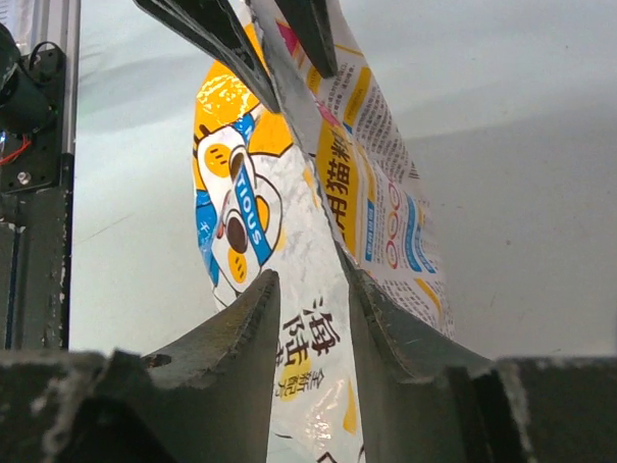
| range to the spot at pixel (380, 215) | 10 inches |
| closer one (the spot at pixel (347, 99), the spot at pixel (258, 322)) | the spot at pixel (258, 322) |
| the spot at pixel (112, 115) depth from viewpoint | 21 inches |
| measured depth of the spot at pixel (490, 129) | 18 inches |
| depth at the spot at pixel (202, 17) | 6 inches |
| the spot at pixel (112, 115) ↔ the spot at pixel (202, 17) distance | 17 inches |
